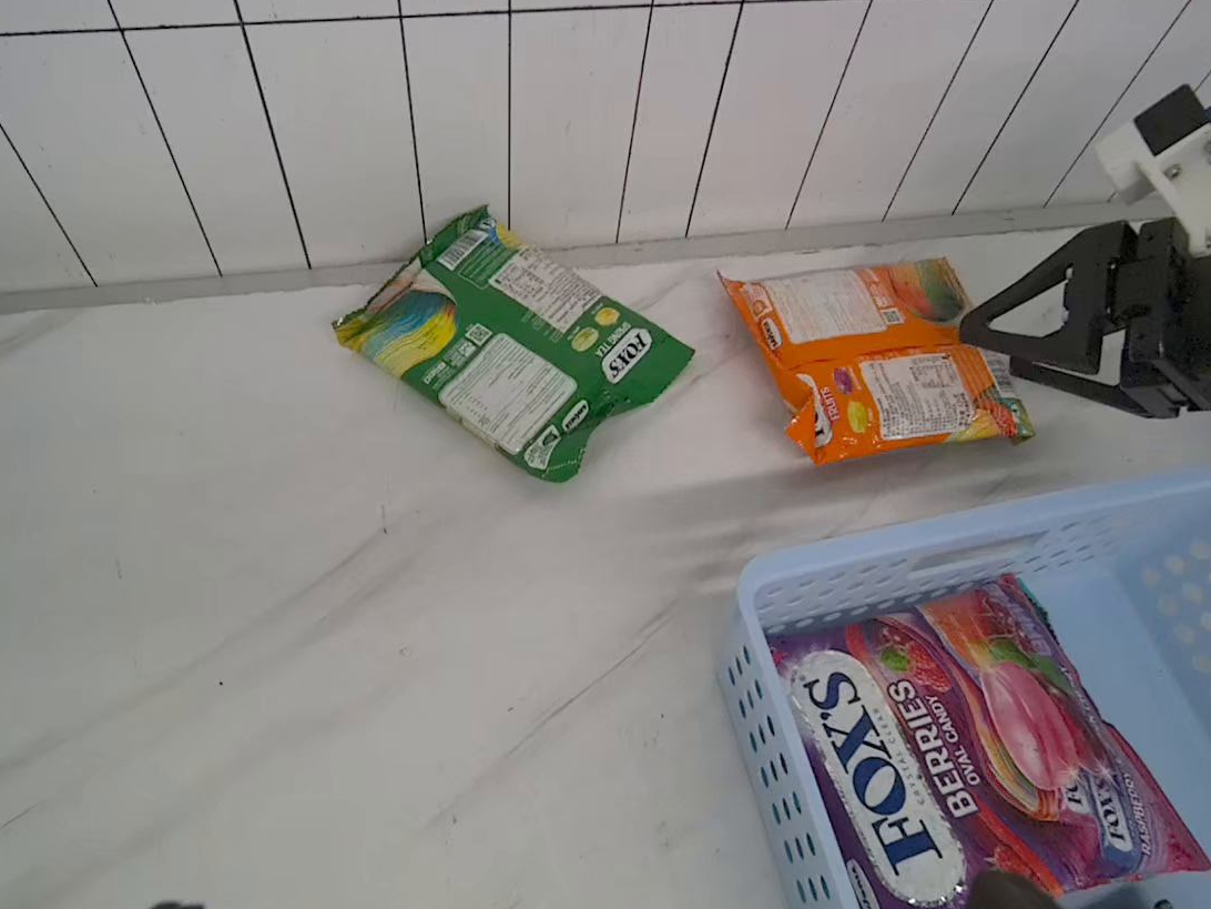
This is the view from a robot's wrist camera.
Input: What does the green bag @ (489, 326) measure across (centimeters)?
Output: About 15.8 cm
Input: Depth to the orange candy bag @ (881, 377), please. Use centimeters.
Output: About 42.9 cm
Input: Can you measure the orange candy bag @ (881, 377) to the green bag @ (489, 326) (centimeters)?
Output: About 22.7 cm
